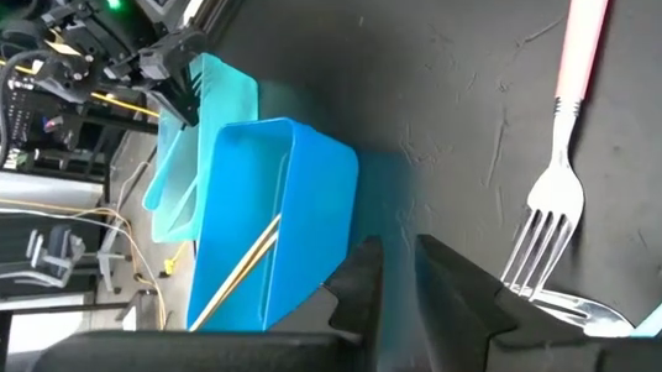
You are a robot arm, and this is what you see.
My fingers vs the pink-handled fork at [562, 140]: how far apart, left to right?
8.7 cm right
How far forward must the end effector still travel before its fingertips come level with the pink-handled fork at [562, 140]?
About 9.0 cm
